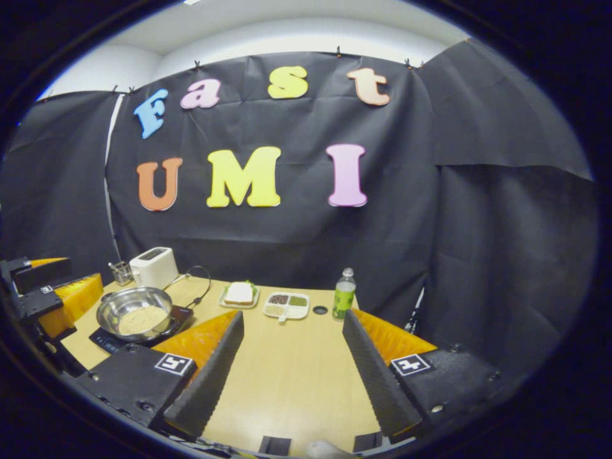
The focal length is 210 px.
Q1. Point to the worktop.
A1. (291, 376)

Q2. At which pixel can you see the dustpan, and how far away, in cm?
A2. I can't see the dustpan here.

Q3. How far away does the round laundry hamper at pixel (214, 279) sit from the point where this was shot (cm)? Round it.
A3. This image doesn't seem to have a round laundry hamper in it.

